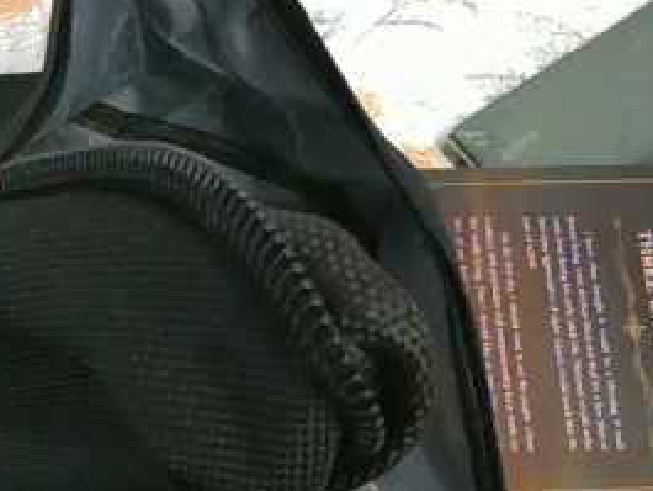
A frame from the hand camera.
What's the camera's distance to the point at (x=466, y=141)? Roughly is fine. Somewhere near 0.48 metres.
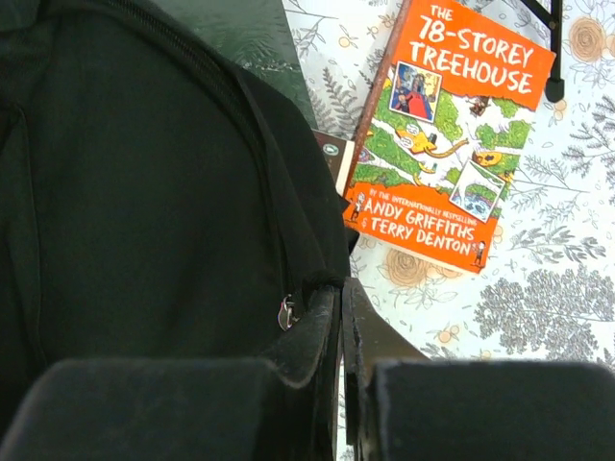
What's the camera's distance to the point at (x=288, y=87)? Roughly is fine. Somewhere near 0.32 metres.
